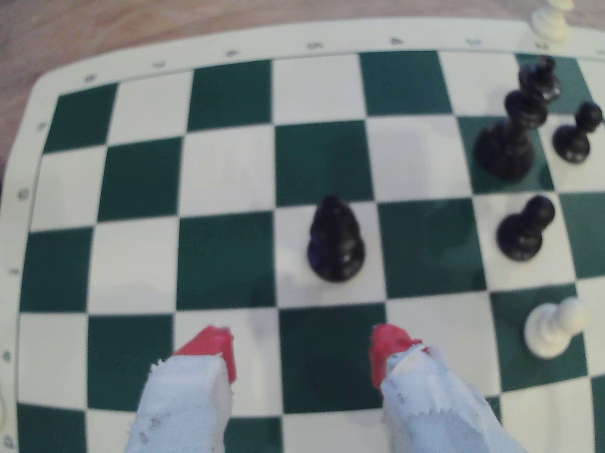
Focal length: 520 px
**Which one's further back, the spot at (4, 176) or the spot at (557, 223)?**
the spot at (4, 176)

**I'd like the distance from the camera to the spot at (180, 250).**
18.5 cm

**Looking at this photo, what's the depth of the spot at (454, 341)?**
16.5 cm

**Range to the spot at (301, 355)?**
16.7 cm

